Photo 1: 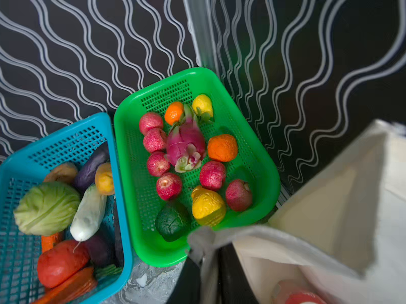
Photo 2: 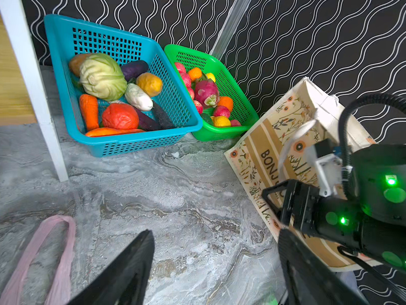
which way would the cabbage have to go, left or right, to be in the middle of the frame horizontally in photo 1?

Right.

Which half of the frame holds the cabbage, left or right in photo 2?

Left.

